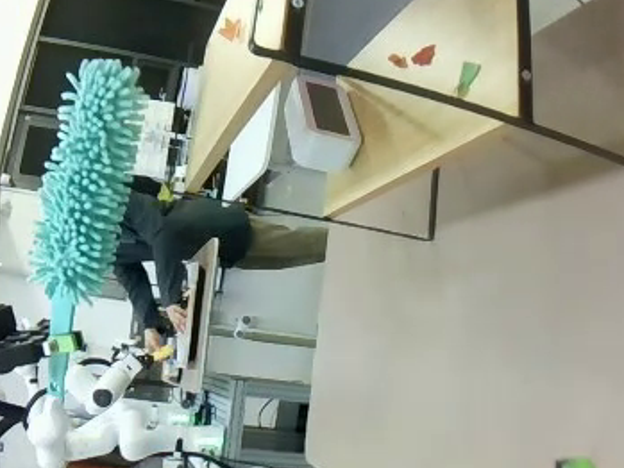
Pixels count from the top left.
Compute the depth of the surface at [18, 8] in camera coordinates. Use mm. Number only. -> 5373
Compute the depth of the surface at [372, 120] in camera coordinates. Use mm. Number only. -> 698
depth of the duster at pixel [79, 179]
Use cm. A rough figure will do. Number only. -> 66
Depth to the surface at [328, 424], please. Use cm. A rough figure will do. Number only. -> 118
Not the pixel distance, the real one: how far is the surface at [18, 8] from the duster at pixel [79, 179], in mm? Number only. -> 5699
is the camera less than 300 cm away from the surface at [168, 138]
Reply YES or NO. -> NO
